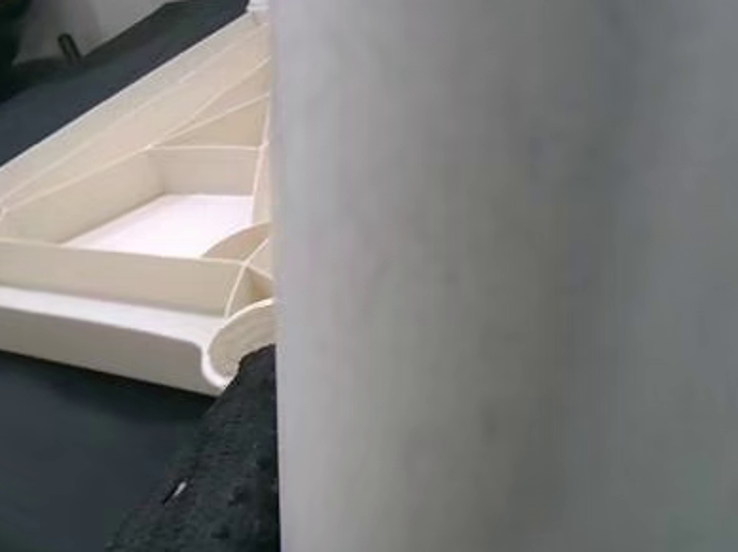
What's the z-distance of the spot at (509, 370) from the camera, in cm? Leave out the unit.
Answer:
5
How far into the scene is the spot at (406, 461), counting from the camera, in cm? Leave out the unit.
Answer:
5
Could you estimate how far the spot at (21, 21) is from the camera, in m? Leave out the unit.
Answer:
1.01
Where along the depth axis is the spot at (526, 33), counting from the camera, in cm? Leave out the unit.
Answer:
5
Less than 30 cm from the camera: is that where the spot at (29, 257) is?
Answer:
No
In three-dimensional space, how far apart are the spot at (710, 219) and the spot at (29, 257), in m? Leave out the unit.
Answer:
0.43
